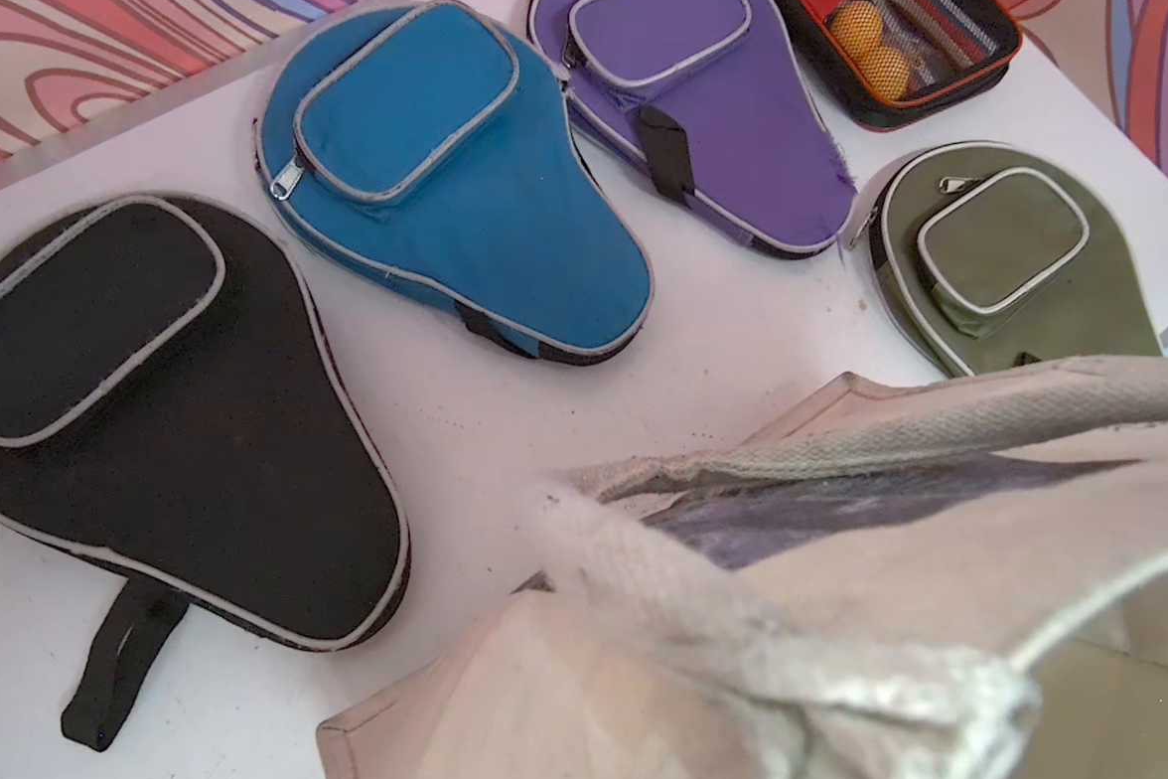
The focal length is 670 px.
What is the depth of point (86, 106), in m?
0.446
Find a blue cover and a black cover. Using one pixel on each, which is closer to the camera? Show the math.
Blue cover: at (423, 174), depth ~ 41.1 cm
Black cover: at (212, 480), depth ~ 35.0 cm
Compare the depths: 35.0 < 41.1
Answer: black cover
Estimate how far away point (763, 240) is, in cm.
46.7
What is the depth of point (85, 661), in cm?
34.4
